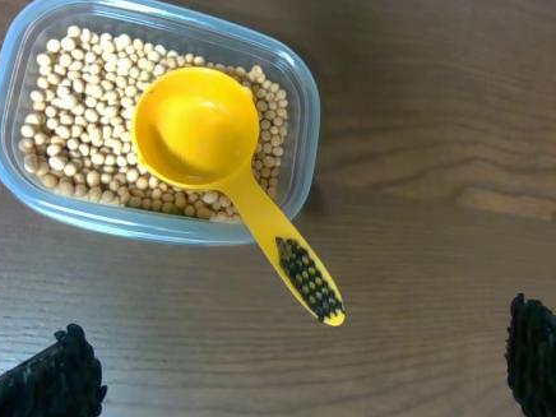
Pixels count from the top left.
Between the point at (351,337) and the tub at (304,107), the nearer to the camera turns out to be the tub at (304,107).
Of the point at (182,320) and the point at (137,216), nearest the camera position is the point at (137,216).
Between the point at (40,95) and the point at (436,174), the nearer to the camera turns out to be the point at (40,95).
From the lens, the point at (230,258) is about 284 mm away.
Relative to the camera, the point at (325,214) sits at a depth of 307 mm.
